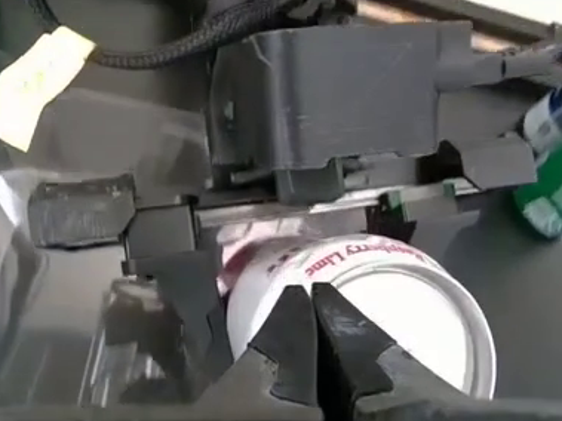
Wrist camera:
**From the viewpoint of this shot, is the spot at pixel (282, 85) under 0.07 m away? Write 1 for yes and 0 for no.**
0

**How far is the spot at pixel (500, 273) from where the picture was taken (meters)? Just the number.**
0.364

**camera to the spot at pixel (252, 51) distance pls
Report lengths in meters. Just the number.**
0.127

